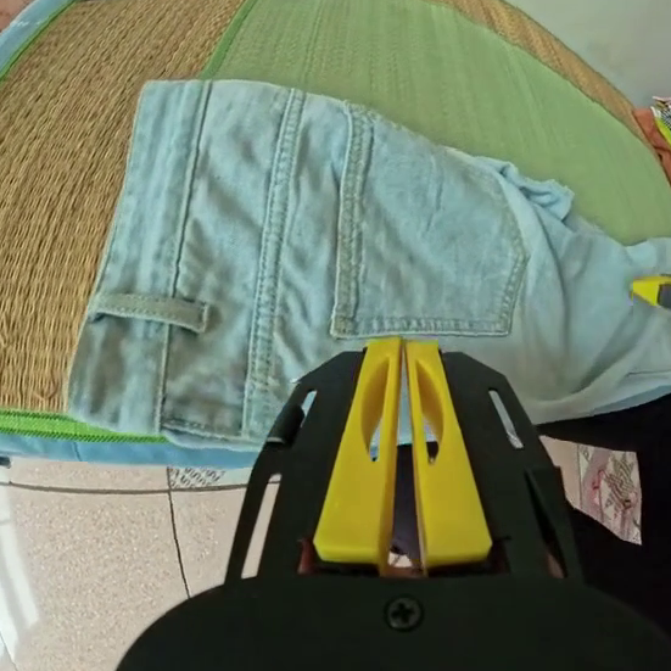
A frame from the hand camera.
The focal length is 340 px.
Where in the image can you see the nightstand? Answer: no nightstand in this image
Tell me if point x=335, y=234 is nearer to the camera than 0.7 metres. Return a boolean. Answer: true
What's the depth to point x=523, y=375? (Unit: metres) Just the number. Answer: 0.363
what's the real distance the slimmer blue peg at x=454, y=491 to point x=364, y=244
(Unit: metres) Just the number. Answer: not in this picture
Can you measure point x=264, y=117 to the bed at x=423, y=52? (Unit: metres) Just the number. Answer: 0.464
